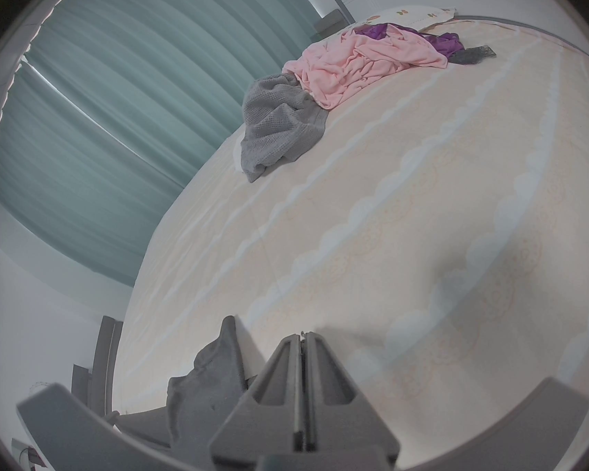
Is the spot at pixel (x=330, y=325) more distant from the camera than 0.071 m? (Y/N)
Y
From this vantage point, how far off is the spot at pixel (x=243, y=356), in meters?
I'd estimate 0.119 m.
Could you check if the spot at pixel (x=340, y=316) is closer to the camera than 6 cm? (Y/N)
N
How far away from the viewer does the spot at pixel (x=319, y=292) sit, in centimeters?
Maybe 11.3 cm.
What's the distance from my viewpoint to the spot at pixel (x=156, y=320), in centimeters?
Around 27.8 cm.
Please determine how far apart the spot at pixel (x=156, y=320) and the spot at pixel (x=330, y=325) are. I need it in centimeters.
Close to 36.8 cm.
